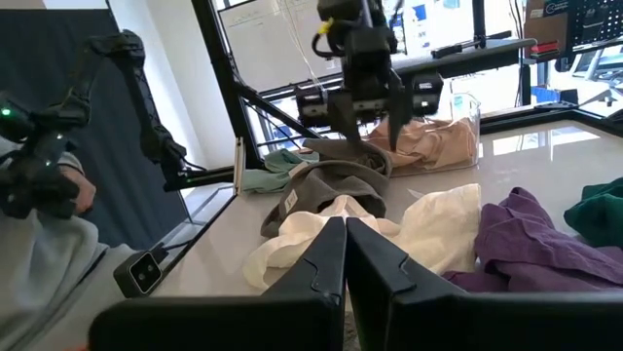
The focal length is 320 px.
one word, left or right: which side of the grey towel at [351, 172] is the purple cloth towel at [535, 259] on in the picture? right
If the dark green towel at [594, 217] stays put, which way does the grey towel at [351, 172] go to reach it, right or left? right
Which vertical image direction should the gripper follow to line up with the purple cloth towel at [535, 259]? down
i need to know: does the dark green towel at [594, 217] go farther from the camera or closer to the camera when it's moved to the grey towel at [351, 172]? farther
In comparison to the grey towel at [351, 172], how is the purple cloth towel at [535, 259] placed relative to the camera: closer or farther? closer
is the purple cloth towel at [535, 259] down or up from the grey towel at [351, 172] in the frame down
